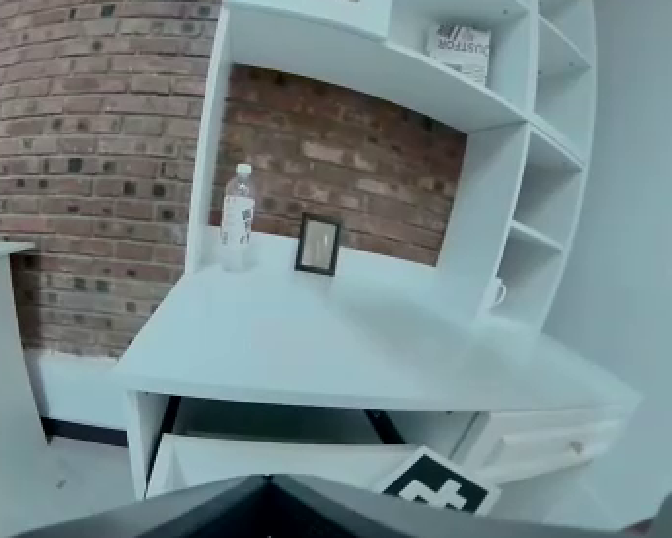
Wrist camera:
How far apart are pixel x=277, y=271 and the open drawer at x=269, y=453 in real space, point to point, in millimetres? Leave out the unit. 472
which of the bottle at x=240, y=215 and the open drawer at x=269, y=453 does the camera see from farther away bottle
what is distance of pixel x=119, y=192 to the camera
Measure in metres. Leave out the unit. 0.668
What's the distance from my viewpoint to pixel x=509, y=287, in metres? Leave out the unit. 0.966
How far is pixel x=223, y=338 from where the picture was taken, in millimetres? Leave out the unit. 288
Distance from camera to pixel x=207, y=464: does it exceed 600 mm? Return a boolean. False
